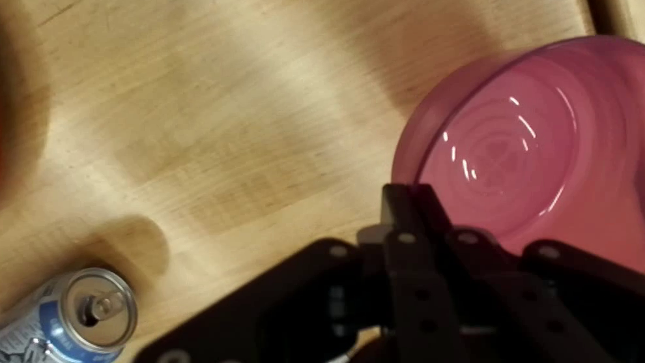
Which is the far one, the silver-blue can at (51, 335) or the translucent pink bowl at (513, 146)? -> silver-blue can
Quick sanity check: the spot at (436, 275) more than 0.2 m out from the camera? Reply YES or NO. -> NO.
